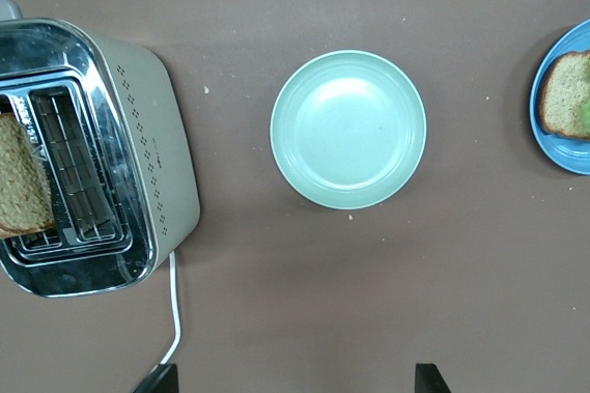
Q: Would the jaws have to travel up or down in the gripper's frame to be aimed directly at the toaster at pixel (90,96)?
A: Up
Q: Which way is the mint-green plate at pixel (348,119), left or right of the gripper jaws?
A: Right
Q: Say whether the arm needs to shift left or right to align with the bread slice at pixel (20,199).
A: Left
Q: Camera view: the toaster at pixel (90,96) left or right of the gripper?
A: Left
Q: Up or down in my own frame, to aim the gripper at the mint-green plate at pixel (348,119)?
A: Up
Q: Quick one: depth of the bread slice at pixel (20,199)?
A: 0.358 meters
